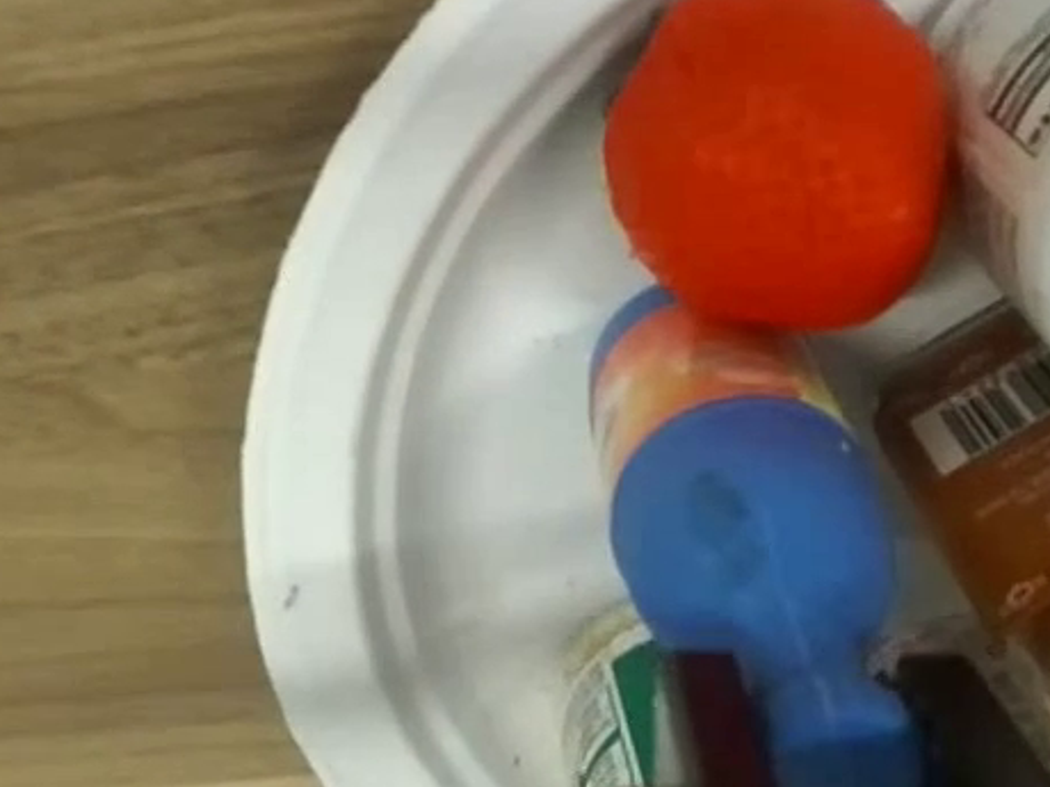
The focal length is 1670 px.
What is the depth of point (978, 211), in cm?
19.9
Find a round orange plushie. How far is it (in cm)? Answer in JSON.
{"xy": [779, 147], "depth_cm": 19.6}
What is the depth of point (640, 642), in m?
0.256
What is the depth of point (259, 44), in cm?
22.8
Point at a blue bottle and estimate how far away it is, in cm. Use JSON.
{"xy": [754, 530], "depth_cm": 18.1}
